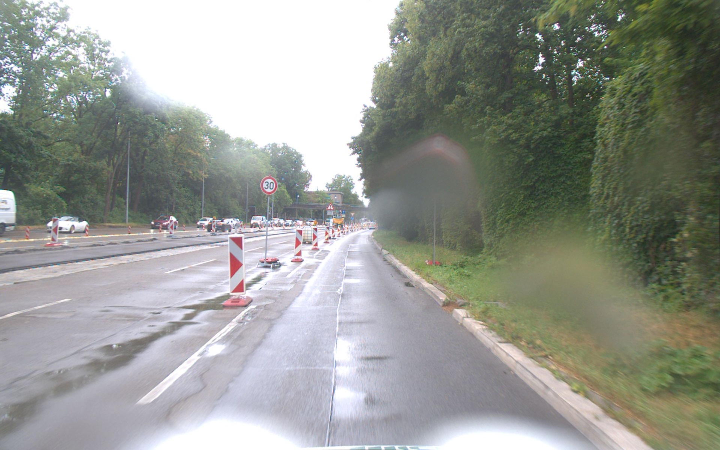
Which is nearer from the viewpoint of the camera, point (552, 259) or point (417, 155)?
point (552, 259)

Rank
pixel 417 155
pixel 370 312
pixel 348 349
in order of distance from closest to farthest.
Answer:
pixel 348 349 → pixel 370 312 → pixel 417 155

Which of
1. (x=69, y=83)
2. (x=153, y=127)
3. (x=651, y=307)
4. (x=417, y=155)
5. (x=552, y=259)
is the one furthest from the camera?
(x=153, y=127)

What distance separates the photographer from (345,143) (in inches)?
1797

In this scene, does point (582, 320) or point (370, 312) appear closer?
point (582, 320)

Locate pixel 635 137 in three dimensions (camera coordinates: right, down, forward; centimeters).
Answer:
(518, -153, 1162)

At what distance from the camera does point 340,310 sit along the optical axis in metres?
10.6

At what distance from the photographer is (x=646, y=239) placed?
447 inches

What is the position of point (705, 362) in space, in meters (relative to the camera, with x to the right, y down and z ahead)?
(3.24, 1.28, 5.79)

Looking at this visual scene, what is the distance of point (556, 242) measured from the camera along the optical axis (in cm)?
1949

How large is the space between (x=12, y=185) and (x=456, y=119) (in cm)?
3354

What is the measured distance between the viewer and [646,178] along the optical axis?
11.3 meters

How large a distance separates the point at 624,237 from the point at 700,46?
18.5 ft

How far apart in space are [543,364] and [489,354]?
1.17 meters

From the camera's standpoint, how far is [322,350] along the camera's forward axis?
7354 mm

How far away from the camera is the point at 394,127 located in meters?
38.8

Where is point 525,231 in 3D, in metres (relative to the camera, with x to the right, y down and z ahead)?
(5.22, 0.32, 19.86)

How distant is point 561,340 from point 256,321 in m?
4.47

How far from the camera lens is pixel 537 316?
919cm

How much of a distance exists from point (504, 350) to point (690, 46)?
396 centimetres

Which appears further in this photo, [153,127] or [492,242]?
[153,127]

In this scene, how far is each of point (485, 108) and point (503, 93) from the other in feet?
11.0

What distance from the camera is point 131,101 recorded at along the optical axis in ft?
198
